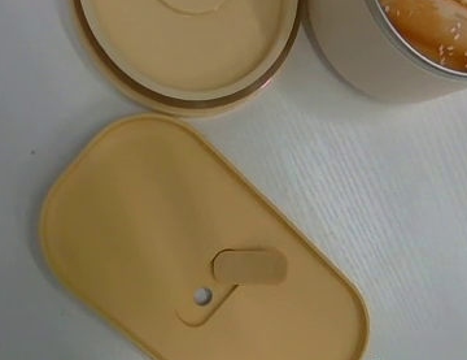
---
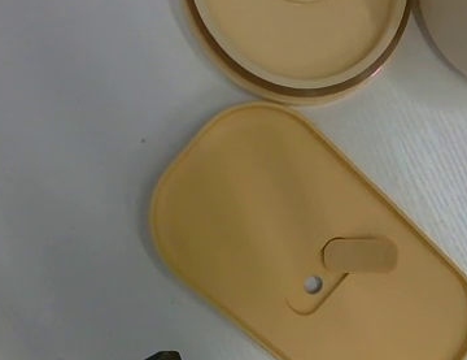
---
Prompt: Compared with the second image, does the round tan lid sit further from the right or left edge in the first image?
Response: right

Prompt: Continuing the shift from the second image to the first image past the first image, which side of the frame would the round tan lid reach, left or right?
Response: left

